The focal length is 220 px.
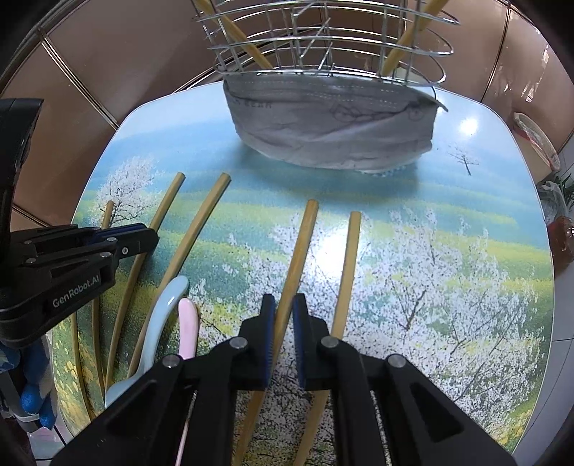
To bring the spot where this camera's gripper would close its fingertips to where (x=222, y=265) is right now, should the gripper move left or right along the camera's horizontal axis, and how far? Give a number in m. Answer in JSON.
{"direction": "left", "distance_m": 0.044}

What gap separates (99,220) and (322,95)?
262 mm

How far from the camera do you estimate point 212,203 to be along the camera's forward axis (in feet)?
0.533

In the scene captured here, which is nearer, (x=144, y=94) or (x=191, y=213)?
(x=191, y=213)

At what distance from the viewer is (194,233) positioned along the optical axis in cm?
15.7

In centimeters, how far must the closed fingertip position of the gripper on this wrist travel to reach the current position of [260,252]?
3.7

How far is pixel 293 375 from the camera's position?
11.5 centimetres

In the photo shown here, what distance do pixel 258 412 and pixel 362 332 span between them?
3.29 inches

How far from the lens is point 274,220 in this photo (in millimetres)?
151

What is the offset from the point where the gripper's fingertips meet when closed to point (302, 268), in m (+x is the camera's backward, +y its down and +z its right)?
(-0.006, -0.020, 0.010)

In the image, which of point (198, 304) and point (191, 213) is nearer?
point (198, 304)

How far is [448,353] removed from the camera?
99 millimetres

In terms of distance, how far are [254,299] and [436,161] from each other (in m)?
0.180

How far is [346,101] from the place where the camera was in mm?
89

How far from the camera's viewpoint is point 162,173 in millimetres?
191

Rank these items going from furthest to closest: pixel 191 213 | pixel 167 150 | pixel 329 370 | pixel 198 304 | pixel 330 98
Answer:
pixel 167 150 > pixel 191 213 > pixel 198 304 > pixel 330 98 > pixel 329 370

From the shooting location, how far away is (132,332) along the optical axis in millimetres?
141

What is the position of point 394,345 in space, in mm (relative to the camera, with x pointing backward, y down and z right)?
(-110, 63, 66)

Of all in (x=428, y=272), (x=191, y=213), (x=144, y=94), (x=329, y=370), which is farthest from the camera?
(x=144, y=94)

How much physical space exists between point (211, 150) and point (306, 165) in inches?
3.99

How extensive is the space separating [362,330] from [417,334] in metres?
0.037

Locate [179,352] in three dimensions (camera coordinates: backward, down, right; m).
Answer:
(-0.125, 0.075, -0.071)

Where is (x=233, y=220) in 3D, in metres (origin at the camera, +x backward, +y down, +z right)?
(-0.157, -0.015, -0.037)

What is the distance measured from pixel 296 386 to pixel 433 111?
0.178 meters

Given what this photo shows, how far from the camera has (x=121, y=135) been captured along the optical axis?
24.7 centimetres

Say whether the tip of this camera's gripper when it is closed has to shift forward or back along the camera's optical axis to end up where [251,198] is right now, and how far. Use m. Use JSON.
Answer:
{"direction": "forward", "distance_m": 0.031}

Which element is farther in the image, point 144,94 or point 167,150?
point 144,94
